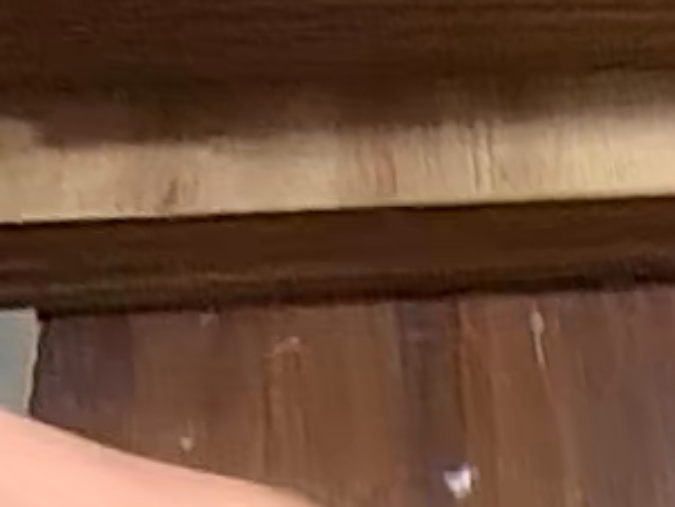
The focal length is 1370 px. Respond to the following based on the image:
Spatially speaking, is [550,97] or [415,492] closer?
[415,492]

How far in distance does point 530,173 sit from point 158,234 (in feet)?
0.56

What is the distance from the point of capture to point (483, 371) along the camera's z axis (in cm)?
63.4

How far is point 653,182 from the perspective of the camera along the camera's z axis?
0.61m

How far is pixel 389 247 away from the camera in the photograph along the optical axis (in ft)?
2.09

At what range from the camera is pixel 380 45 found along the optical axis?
0.66 metres

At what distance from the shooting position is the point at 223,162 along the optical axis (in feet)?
2.13

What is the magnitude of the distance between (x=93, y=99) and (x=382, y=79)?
135mm

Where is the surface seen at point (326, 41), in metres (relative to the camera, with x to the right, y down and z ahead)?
(-0.004, -0.099, 0.658)

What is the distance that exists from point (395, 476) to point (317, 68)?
0.20 m

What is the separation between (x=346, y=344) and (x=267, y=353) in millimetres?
37

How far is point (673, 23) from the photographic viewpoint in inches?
25.39

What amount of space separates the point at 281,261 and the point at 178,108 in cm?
9.2

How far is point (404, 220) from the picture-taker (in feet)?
2.06

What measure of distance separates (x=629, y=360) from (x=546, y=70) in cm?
15.0

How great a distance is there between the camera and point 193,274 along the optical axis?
2.154ft

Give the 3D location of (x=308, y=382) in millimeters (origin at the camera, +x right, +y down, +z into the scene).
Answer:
(-13, 60, 643)

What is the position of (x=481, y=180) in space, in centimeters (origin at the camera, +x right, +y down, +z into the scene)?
(6.5, -3.3, 61.8)

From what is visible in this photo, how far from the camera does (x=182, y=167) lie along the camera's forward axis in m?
0.65
